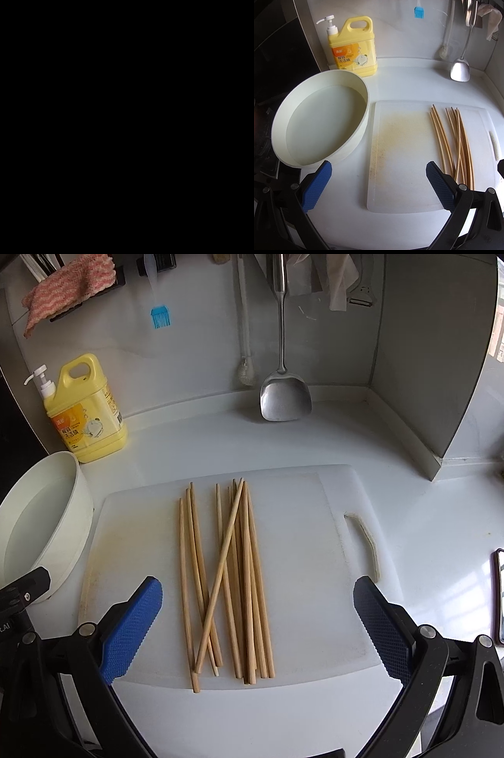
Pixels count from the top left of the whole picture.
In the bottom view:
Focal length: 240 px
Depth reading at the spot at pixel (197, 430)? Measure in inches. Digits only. 17.4
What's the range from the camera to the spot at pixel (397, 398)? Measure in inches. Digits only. 14.9
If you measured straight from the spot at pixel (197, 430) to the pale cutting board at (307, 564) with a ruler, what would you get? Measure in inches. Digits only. 13.0
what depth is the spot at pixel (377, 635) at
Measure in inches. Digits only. 3.1
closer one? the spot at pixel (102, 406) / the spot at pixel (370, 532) spot at pixel (370, 532)
